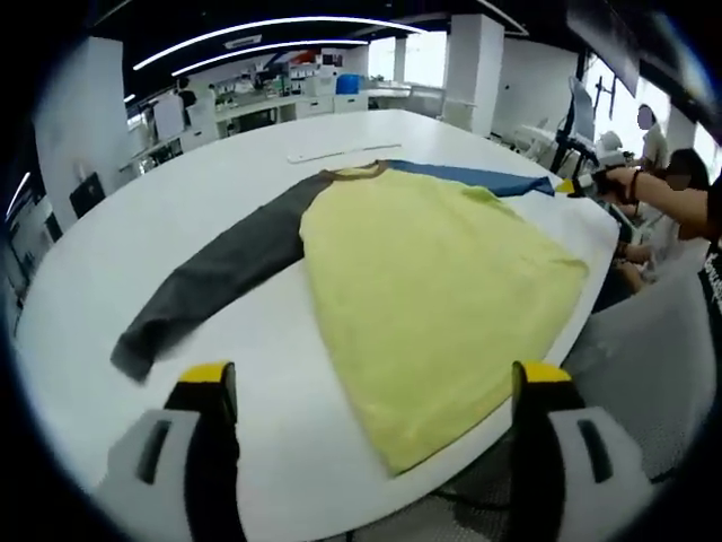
<question>How far does the grey sleeve located at (x=221, y=271) lie from the point of view of this shot?</question>
<answer>247 mm</answer>
<question>What depth does the camera see the brown collar located at (x=359, y=171) at?</question>
<answer>433 mm</answer>
<question>Need to know if the garment located at (x=434, y=282) is further from the camera than the thin white strip located at (x=343, y=151).</question>
<answer>no</answer>
<question>depth from camera for point (x=424, y=359)</question>
<answer>186 mm</answer>
<question>Tell me how far into the scene point (x=256, y=289) sits, measured from the camera.</question>
<answer>235 mm</answer>
<question>Say the depth of point (x=238, y=184).</question>
<answer>421 mm</answer>
<question>What depth would a depth sensor at the camera report for point (x=325, y=117)?</question>
<answer>905 mm</answer>
<question>Which of these two is further from the camera: point (x=335, y=223), point (x=402, y=195)?</question>
<answer>point (x=402, y=195)</answer>
